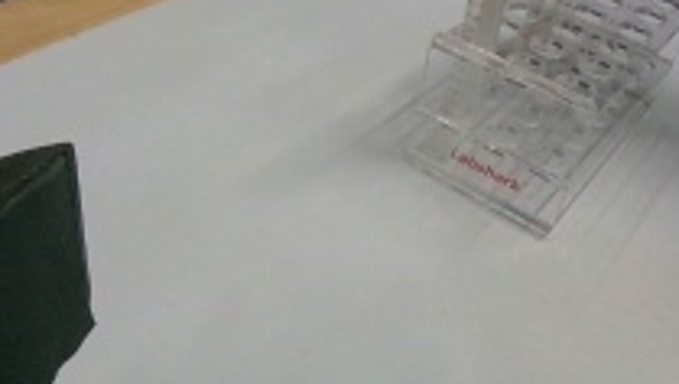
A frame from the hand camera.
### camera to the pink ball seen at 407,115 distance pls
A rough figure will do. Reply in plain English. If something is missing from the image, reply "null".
null

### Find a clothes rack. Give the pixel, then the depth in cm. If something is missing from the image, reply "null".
null

### Need depth of the rack seen at 537,138 from the camera. A rough figure will do. Reply in plain English. If something is missing from the image, reply "null".
I'd estimate 31 cm.

